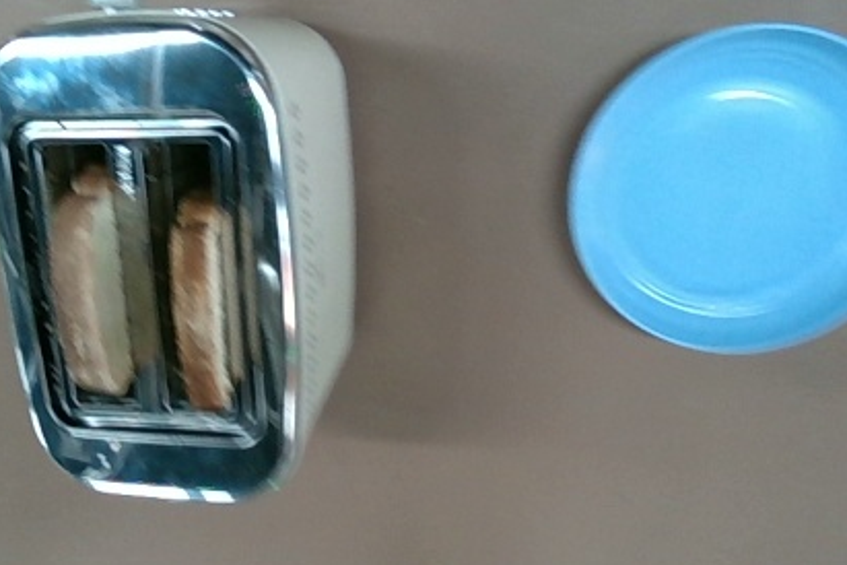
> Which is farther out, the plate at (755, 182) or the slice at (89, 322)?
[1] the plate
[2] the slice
[1] the plate
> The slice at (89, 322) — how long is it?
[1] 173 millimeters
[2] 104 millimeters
[2] 104 millimeters
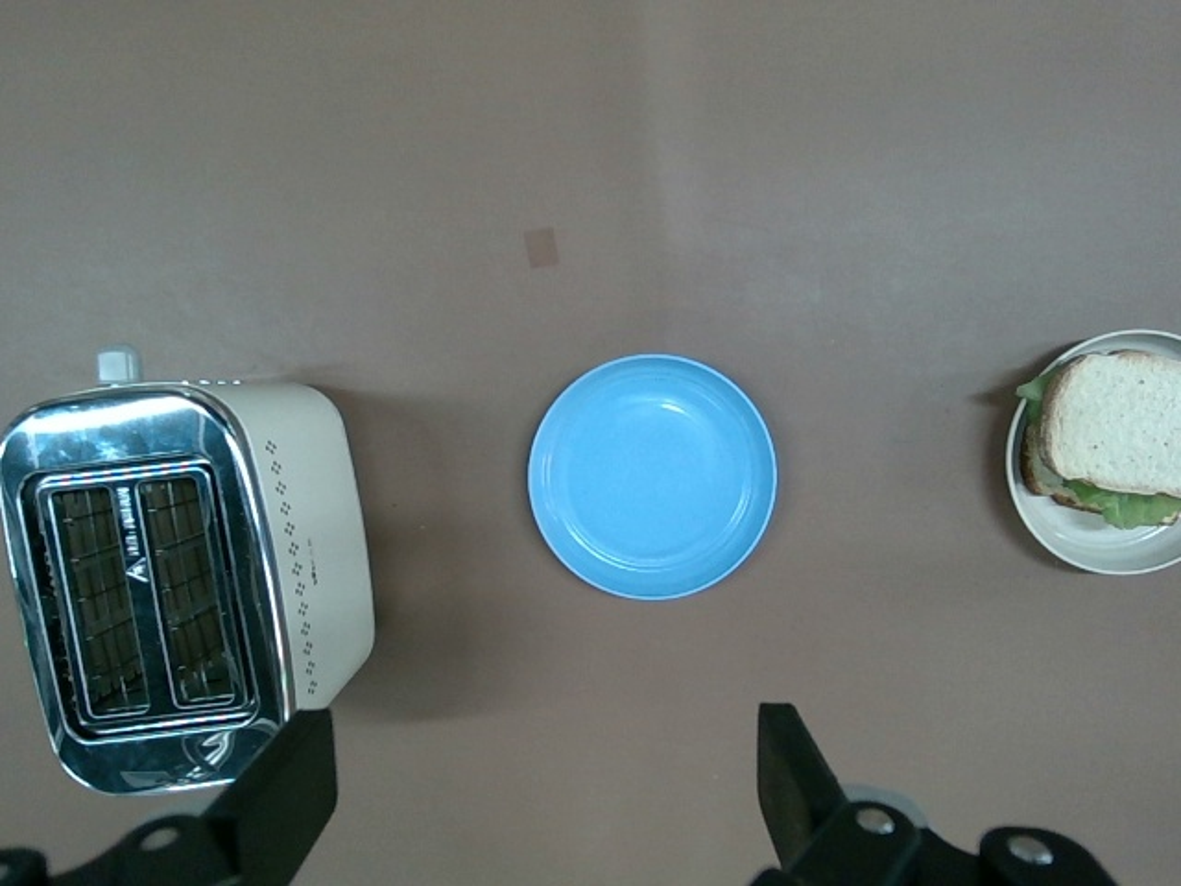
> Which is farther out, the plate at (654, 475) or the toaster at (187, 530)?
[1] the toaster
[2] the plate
[2] the plate
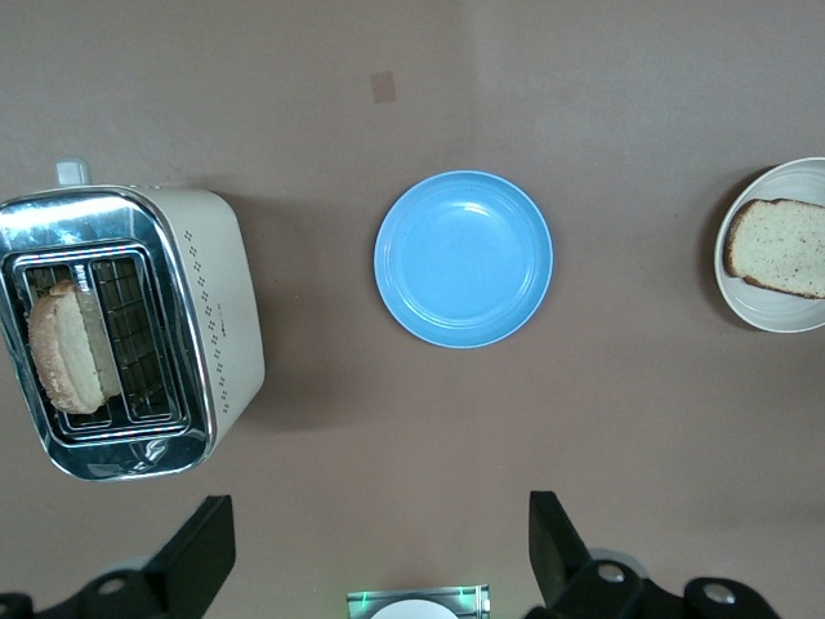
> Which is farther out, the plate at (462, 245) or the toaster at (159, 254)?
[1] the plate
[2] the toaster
[1] the plate
